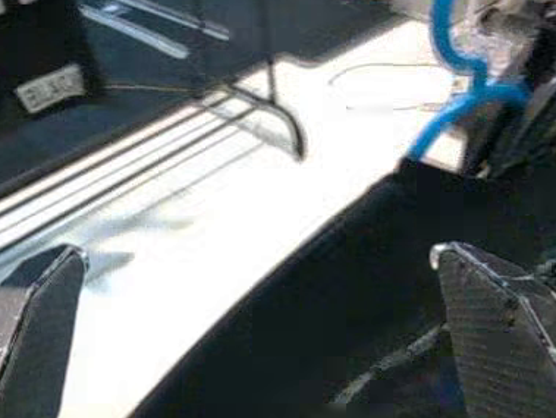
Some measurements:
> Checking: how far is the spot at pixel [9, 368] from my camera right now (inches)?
2.9
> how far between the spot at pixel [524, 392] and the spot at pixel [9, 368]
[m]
0.070
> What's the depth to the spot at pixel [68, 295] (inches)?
3.8
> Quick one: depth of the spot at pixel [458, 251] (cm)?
11.2
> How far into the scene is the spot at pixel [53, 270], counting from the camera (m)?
0.093
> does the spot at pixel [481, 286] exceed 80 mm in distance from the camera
yes
